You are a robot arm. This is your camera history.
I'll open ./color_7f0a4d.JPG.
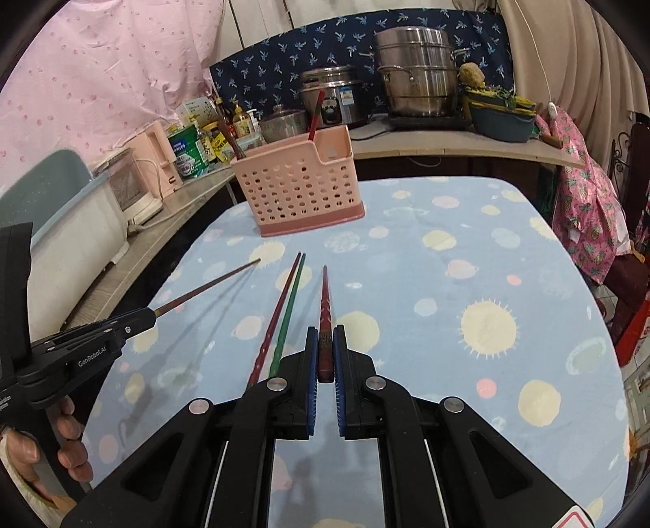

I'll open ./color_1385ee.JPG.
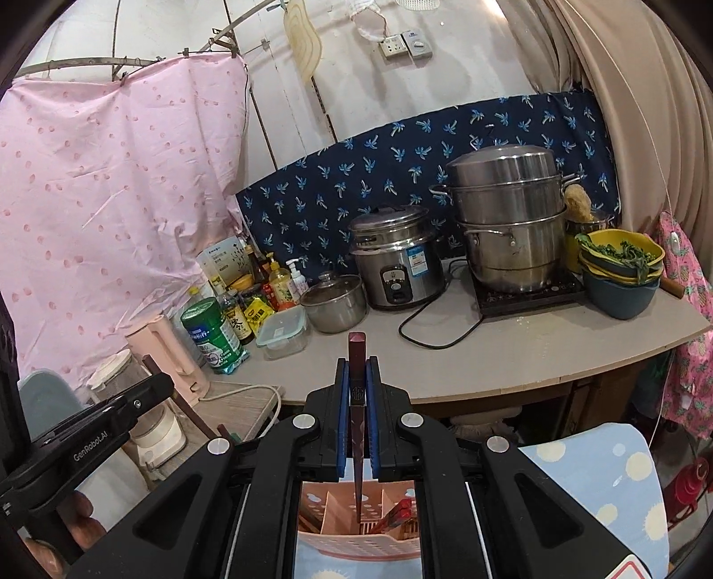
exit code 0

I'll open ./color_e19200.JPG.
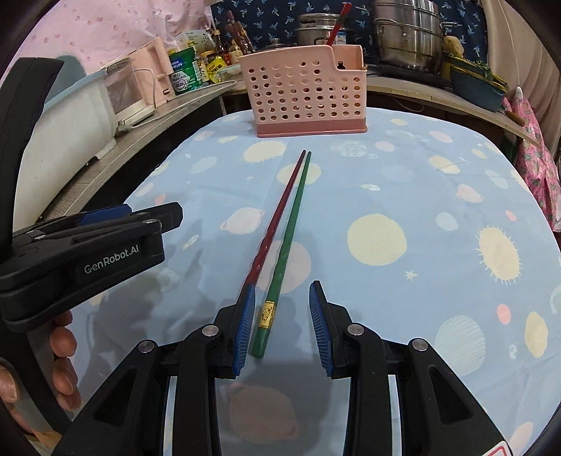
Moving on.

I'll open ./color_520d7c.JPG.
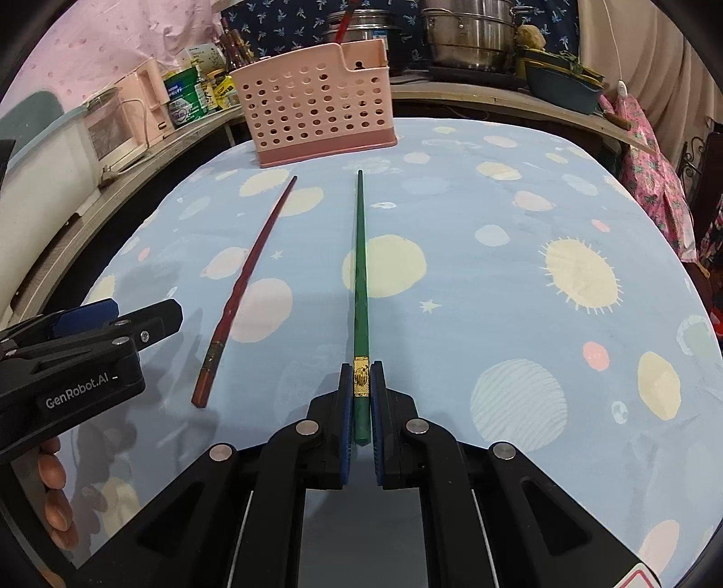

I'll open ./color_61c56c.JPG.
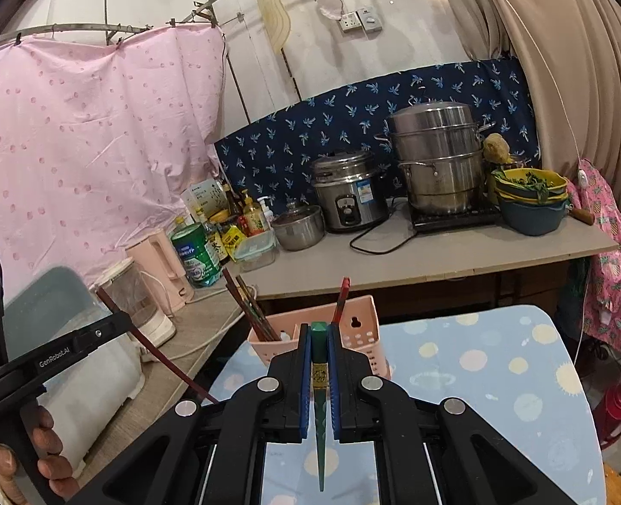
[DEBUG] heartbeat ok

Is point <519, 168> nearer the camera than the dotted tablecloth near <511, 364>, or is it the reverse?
Looks like the dotted tablecloth near <511, 364>.
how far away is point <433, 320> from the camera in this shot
18.3 inches, roughly.
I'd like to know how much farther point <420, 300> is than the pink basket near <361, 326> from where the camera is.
12.1 inches behind.
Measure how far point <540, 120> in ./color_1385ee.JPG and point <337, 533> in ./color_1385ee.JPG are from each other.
Somewhere around 43.9 inches.
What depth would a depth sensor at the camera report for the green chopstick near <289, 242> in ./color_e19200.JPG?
Maybe 7.1 inches.
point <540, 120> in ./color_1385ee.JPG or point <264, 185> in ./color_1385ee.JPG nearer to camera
Point <540, 120> in ./color_1385ee.JPG is closer to the camera.
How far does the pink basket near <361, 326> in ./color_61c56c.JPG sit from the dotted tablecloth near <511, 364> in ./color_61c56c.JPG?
10.2 inches
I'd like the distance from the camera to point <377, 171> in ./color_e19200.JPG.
The camera is 9.0 inches from point <377, 171> in ./color_e19200.JPG.
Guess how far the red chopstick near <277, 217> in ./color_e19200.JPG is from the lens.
Around 7.9 inches.
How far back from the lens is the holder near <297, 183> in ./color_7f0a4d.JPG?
Looks like 14.2 inches.
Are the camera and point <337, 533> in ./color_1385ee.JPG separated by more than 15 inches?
No.
